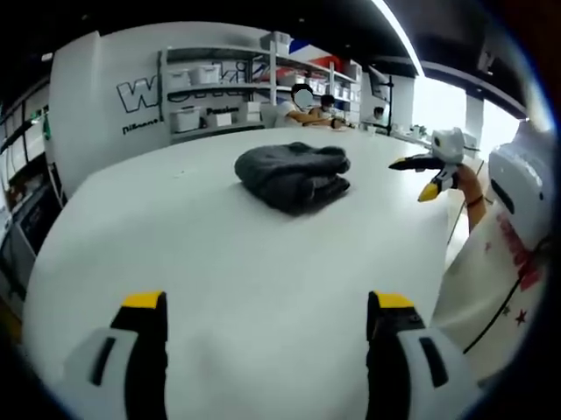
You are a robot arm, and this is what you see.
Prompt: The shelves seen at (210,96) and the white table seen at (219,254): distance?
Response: Best guess: 105.6in.

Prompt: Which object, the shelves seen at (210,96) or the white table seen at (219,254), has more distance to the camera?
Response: That would be the shelves.

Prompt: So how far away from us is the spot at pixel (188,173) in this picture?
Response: Roughly 18.6in from the viewpoint.

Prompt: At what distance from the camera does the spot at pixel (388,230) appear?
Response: It's about 10.2in away.

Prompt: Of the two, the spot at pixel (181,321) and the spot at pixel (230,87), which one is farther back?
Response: The spot at pixel (230,87) is farther.

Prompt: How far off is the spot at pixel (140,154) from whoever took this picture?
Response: 70.9in from the camera.

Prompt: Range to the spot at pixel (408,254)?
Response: Estimated at 8.2in.

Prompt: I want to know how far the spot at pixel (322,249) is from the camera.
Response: About 9.0in.

